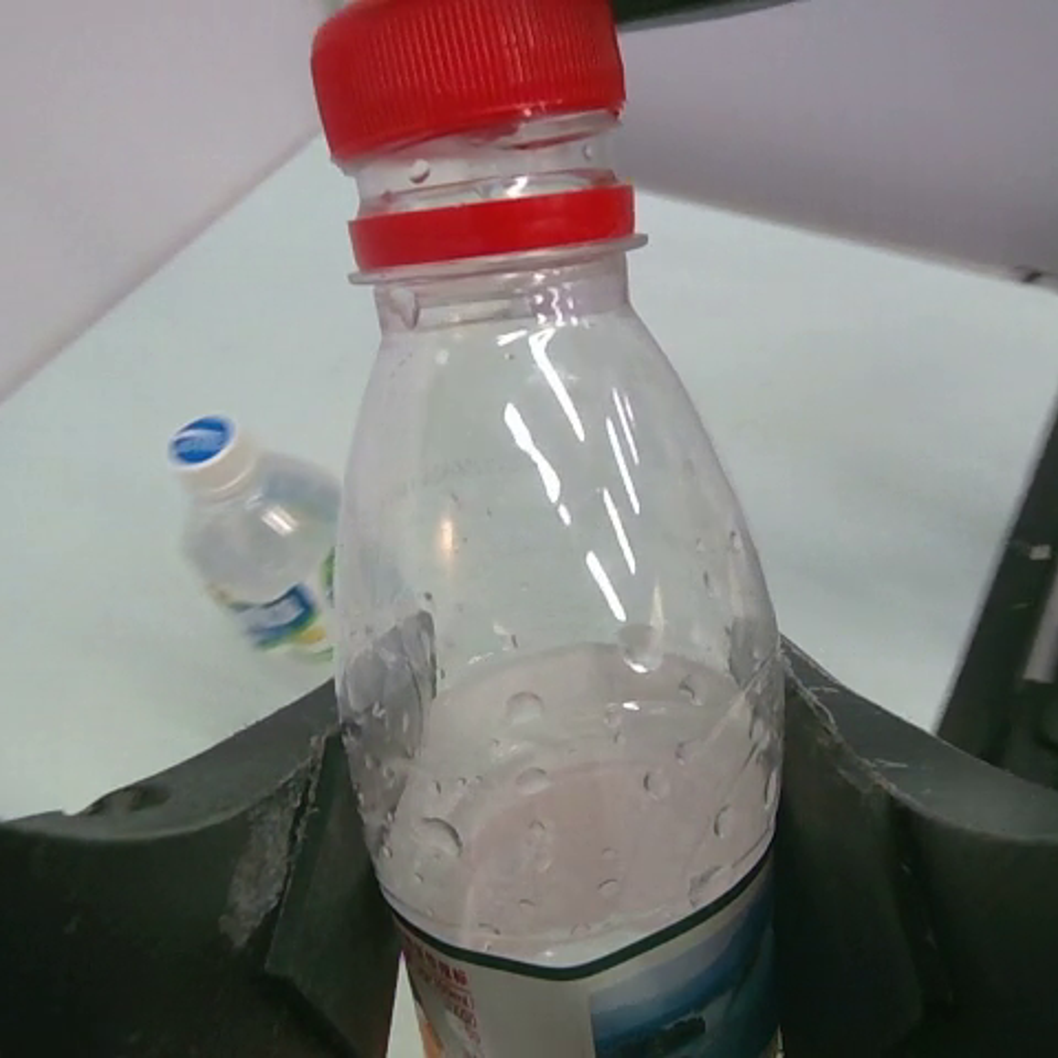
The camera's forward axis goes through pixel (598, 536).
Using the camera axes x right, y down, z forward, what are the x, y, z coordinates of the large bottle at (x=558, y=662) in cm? (-0.4, 1.3, 8.6)
